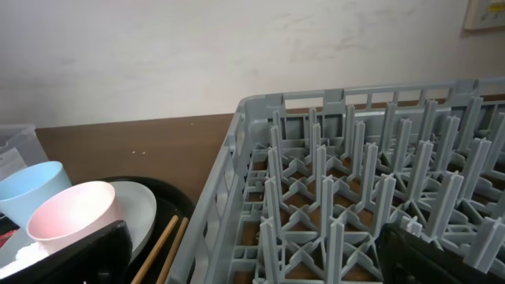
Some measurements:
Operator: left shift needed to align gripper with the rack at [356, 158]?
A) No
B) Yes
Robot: A
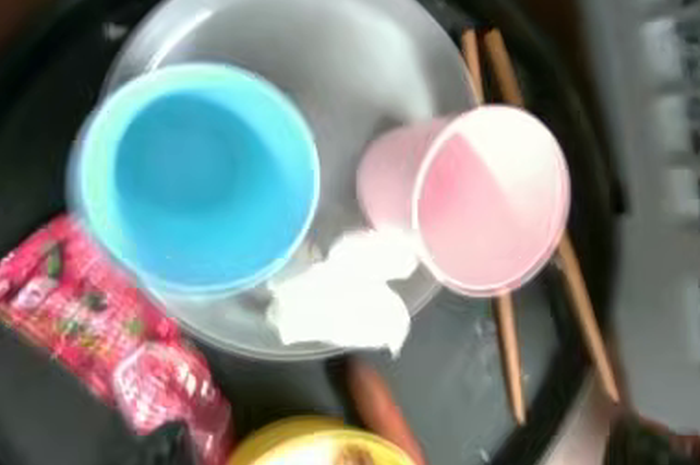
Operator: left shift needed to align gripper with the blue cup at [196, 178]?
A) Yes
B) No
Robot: A
